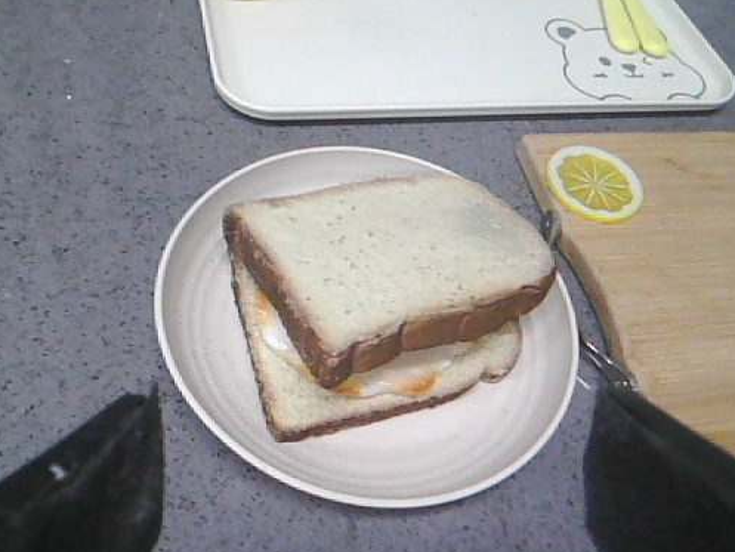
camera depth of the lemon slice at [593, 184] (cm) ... 43.0
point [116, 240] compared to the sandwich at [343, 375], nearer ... sandwich at [343, 375]
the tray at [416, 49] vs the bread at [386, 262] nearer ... bread
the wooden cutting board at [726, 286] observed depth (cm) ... 41.0
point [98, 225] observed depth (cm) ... 36.7
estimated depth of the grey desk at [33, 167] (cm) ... 38.2
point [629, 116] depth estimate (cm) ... 50.6
